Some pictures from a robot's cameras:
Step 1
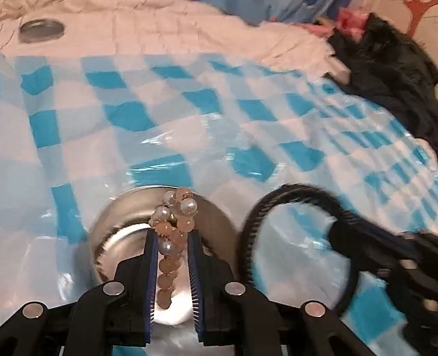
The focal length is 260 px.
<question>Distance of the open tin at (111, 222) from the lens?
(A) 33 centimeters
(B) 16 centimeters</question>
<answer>B</answer>
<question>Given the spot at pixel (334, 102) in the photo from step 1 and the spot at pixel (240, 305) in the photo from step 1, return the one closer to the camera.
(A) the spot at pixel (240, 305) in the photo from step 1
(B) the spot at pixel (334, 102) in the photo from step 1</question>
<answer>A</answer>
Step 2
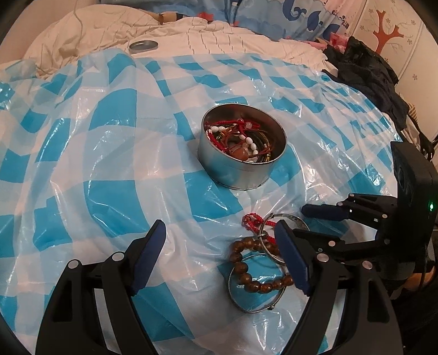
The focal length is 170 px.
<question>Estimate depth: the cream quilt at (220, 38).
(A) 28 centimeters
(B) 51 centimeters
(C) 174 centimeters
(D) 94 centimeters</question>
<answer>B</answer>
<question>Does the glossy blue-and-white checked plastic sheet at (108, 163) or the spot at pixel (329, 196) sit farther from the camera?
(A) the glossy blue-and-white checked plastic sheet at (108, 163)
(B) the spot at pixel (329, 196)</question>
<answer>B</answer>
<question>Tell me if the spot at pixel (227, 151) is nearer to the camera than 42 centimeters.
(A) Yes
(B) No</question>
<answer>A</answer>
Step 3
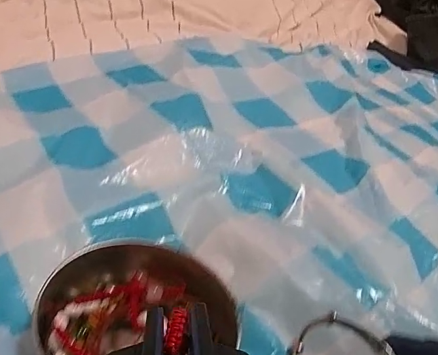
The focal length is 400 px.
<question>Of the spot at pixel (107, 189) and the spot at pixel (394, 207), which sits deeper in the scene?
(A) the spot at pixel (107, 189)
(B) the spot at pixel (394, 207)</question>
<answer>B</answer>
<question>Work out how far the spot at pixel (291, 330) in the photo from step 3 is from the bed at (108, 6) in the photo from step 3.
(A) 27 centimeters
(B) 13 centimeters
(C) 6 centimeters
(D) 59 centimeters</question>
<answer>D</answer>
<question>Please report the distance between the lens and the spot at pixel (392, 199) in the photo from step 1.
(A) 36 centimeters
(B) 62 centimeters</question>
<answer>A</answer>
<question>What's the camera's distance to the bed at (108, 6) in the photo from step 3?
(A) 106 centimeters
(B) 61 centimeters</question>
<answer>B</answer>
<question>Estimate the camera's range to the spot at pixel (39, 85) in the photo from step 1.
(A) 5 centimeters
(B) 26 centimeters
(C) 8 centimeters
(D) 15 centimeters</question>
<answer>B</answer>
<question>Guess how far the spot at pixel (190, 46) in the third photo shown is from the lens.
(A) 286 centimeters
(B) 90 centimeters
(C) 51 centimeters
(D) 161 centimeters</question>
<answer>C</answer>
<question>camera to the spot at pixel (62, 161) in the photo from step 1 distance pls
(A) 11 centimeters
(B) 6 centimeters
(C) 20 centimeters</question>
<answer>C</answer>
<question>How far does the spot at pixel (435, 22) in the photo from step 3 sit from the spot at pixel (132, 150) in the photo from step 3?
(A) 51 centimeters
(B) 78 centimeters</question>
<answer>B</answer>
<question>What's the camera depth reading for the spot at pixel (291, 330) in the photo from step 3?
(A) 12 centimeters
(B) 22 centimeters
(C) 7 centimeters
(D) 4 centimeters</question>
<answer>B</answer>
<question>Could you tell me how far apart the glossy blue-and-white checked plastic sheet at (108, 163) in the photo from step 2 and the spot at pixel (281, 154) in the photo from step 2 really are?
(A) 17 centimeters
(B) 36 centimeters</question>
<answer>A</answer>
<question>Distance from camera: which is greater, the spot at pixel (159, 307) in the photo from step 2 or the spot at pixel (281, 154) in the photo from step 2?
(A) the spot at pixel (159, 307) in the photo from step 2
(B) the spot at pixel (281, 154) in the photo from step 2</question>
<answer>B</answer>
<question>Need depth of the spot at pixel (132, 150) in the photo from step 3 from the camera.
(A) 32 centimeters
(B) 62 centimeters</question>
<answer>A</answer>
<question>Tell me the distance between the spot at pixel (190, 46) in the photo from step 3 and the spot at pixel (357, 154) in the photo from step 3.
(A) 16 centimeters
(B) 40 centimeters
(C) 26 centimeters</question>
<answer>C</answer>
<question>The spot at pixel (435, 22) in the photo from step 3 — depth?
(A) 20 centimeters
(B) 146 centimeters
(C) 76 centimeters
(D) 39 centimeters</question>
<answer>C</answer>
